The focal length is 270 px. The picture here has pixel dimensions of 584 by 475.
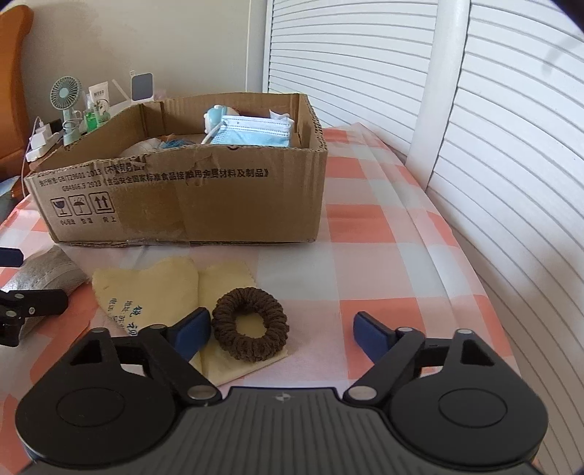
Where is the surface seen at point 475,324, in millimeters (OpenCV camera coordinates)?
(137, 54, 155)

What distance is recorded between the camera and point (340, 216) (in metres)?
0.241

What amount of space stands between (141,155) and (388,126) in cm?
42.1

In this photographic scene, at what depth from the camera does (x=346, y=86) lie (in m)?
0.493

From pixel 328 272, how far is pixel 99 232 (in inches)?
7.44

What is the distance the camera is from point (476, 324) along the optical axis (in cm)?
15.5

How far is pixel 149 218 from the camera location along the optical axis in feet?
0.601

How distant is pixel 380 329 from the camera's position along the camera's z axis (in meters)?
0.109

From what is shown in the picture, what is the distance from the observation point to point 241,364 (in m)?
0.137

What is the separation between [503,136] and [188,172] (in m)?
0.316

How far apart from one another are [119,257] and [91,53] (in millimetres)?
908

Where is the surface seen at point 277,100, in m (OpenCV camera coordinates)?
(-0.011, -0.212, 0.348)

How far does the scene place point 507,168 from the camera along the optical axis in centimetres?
21.7

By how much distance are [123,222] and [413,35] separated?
18.35 inches

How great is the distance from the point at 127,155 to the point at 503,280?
48.0 cm

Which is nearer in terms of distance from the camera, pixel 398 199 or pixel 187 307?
pixel 187 307

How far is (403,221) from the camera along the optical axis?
24.1 cm

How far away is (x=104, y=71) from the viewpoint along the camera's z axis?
619 millimetres

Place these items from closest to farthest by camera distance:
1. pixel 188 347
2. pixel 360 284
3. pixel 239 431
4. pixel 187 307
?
1. pixel 239 431
2. pixel 188 347
3. pixel 187 307
4. pixel 360 284

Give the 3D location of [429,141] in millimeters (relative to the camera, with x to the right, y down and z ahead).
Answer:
(197, -148, 314)

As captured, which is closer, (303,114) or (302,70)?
(303,114)

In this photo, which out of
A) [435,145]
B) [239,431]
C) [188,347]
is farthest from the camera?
[435,145]

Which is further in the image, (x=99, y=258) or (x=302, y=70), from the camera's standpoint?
(x=302, y=70)
